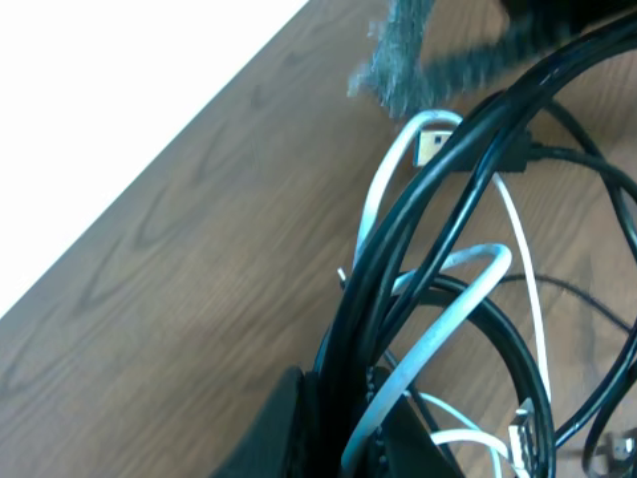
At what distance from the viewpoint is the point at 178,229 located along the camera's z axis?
0.511 meters

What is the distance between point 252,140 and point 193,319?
243mm

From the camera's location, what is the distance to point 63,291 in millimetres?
518

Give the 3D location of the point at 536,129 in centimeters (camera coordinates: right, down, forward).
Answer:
(21.7, -10.9, 41.6)

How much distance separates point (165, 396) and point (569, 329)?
0.344 meters

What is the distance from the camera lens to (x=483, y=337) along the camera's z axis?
1.075ft

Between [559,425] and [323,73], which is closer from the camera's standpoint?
[559,425]

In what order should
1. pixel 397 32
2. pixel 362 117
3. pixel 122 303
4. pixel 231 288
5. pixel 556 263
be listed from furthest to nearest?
pixel 362 117 > pixel 122 303 > pixel 231 288 > pixel 556 263 > pixel 397 32

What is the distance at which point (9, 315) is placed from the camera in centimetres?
52.6

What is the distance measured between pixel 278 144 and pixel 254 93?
12.4 cm

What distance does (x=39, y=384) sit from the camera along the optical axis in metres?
0.453

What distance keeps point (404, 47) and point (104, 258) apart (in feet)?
1.627

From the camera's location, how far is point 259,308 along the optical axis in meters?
0.413

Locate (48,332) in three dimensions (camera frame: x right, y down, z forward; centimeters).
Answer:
(-29.9, 10.4, 49.0)

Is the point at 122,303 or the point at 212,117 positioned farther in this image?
the point at 212,117

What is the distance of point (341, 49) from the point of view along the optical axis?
603 mm

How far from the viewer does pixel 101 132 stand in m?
0.542
